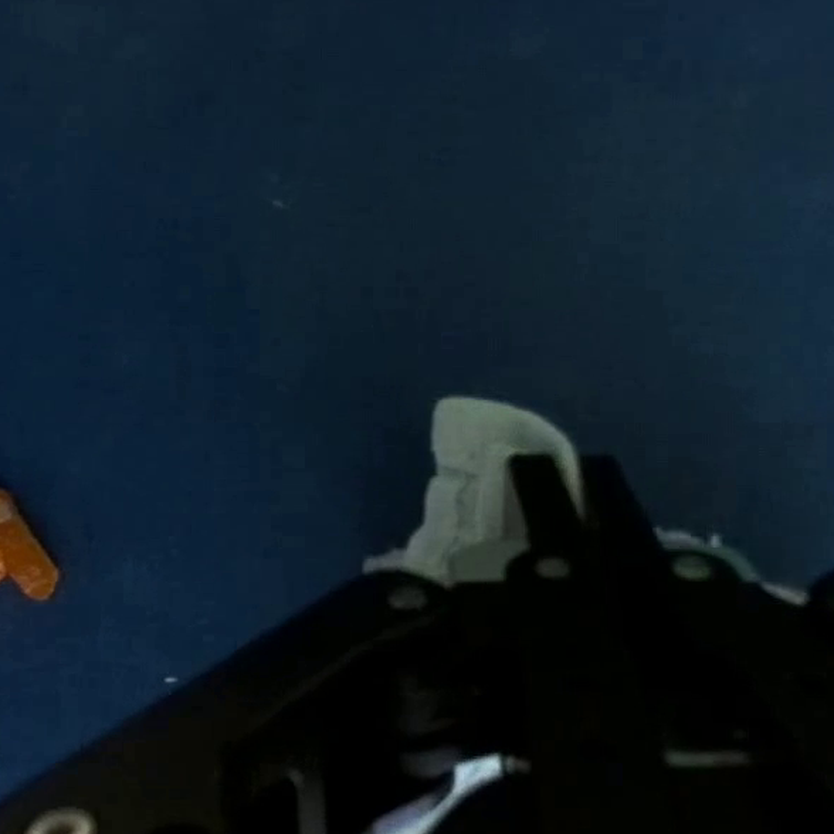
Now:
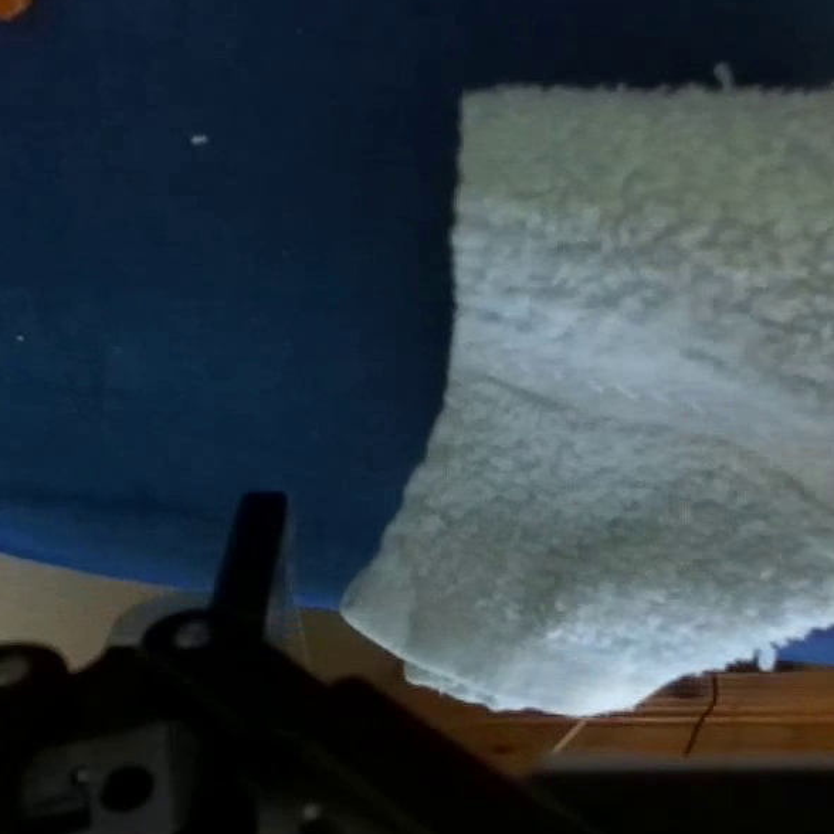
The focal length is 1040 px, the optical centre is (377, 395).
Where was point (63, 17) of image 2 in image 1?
[80, 594]
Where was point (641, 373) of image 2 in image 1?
out of view
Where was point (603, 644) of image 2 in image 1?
out of view
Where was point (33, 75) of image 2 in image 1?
[49, 627]
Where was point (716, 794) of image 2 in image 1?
on the gripper
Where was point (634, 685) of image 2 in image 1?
out of view
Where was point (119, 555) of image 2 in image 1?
out of view
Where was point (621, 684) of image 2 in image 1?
out of view
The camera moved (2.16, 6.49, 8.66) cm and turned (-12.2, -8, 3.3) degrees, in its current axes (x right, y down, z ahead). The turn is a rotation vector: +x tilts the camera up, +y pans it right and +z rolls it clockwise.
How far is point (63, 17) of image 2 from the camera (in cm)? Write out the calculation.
Match in image 1: (80, 594)
Lens distortion: small
With the camera's turn undone = (80, 594) rotated by (12.2, 8, -3.3) degrees = (241, 379)
Parallax in y = 379 - 17 = 362 px
Pixels from centre = 379 - 395 = -16 px
Depth = (focal length × move down - pixels from centre × move ahead) / parallax = (1040 × 6.49 - (-16) × 8.66) / 362 = (6749.6 - (-138.56)) / 362 = 6888.16 / 362 = 19.0 cm
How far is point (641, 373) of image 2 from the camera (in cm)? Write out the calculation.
Match in image 1: out of view, so can't triangulate
Depth by eye ≈ 16.3 cm
